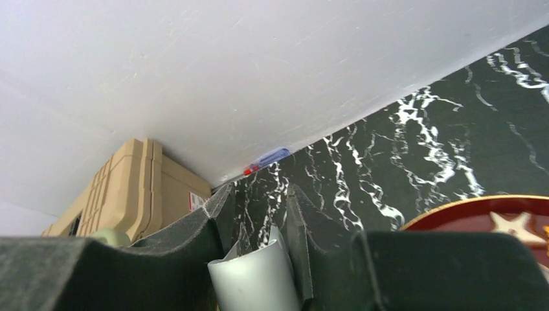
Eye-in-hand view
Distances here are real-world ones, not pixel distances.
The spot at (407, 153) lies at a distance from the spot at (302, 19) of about 23.5cm.
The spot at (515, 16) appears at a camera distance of 35.8cm.
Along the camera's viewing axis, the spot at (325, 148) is 49.9cm out.
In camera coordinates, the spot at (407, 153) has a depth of 39.3cm.
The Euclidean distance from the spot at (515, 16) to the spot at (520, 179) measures 22.0cm.
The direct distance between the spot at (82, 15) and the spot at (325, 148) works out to 41.7cm.
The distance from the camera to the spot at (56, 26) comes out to 40.2cm.
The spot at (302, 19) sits 37.6cm from the camera.
